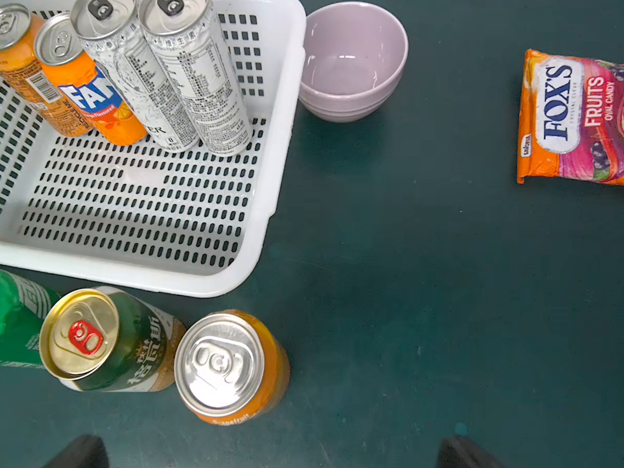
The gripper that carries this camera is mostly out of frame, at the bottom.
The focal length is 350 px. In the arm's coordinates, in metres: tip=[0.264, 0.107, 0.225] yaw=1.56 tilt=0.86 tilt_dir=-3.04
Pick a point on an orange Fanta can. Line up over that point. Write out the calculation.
Orange Fanta can: pixel (74, 72)
Spot straight below the gripper: (298, 429)
Gap right in the picture ≈ -0.184 m
Gap up in the picture ≈ 0.270 m
Picture right, in the arm's axes = (cos(yaw), sin(yaw)) = (cos(1.56), sin(1.56)) = (0.011, 1.000)
Picture up, in the arm's axes = (-sin(yaw), cos(yaw)) = (-1.000, 0.011)
Move = gap right × picture right + gap up × picture up = -0.184 × (0.011, 1.000) + 0.270 × (-1.000, 0.011) = (-0.272, -0.181) m
New position = tip + move = (0.264, 0.107) + (-0.272, -0.181) = (-0.008, -0.074) m
Distance to move = √((-0.272)² + (-0.181)²) = 0.327 m
Lined up already (within 0.02 m)? 0.327 ≥ 0.02, so no
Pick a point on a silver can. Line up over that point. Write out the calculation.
Silver can: pixel (177, 15)
Spot straight below the gripper: (298, 429)
Gap right in the picture ≈ -0.074 m
Gap up in the picture ≈ 0.264 m
Picture right, in the arm's axes = (cos(yaw), sin(yaw)) = (cos(1.56), sin(1.56)) = (0.011, 1.000)
Picture up, in the arm's axes = (-sin(yaw), cos(yaw)) = (-1.000, 0.011)
Move = gap right × picture right + gap up × picture up = -0.074 × (0.011, 1.000) + 0.264 × (-1.000, 0.011) = (-0.265, -0.071) m
New position = tip + move = (0.264, 0.107) + (-0.265, -0.071) = (-0.001, 0.036) m
Distance to move = √((-0.265)² + (-0.071)²) = 0.274 m
Lined up already (within 0.02 m)? 0.274 ≥ 0.02, so no
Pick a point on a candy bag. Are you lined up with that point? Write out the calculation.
Candy bag: pixel (613, 122)
Spot straight below the gripper: (298, 429)
Gap right in the picture ≈ 0.299 m
Gap up in the picture ≈ 0.244 m
Picture right, in the arm's axes = (cos(yaw), sin(yaw)) = (cos(1.56), sin(1.56)) = (0.011, 1.000)
Picture up, in the arm's axes = (-sin(yaw), cos(yaw)) = (-1.000, 0.011)
Move = gap right × picture right + gap up × picture up = 0.299 × (0.011, 1.000) + 0.244 × (-1.000, 0.011) = (-0.241, 0.302) m
New position = tip + move = (0.264, 0.107) + (-0.241, 0.302) = (0.023, 0.409) m
Distance to move = √((-0.241)² + 0.302²) = 0.386 m
Lined up (within 0.02 m)? 0.386 ≥ 0.02, so no
